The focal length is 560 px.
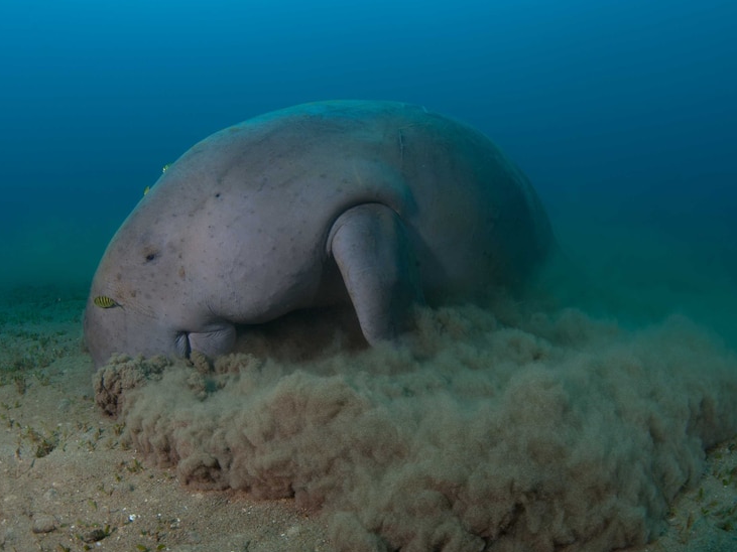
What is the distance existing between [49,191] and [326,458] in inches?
2755

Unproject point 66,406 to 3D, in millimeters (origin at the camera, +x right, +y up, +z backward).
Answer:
(-2266, -979, -4186)

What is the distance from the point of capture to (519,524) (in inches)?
99.1

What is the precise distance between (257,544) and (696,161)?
5927 centimetres

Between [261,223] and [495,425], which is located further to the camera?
[261,223]

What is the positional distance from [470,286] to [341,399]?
7.36 ft

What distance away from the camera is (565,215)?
20.0 m

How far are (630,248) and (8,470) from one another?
11.3 meters

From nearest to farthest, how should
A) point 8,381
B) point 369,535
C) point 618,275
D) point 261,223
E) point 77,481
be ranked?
point 369,535, point 77,481, point 261,223, point 8,381, point 618,275

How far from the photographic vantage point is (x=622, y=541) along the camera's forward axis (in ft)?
8.11

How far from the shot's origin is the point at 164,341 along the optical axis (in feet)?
13.3

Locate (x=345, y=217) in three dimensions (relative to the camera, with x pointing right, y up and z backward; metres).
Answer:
(-0.17, 0.43, -4.03)

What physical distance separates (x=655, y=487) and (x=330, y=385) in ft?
5.57

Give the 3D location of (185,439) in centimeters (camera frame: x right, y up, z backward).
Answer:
(-102, -91, -310)

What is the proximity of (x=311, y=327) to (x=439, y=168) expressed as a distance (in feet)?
5.59

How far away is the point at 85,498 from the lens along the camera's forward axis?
308cm

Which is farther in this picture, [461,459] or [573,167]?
[573,167]

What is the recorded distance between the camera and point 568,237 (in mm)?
13196

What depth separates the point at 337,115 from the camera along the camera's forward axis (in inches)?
182

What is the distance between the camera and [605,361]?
3.42m

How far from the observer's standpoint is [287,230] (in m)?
3.88

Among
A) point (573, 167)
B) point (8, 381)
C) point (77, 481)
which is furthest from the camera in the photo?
point (573, 167)

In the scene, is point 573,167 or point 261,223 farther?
point 573,167
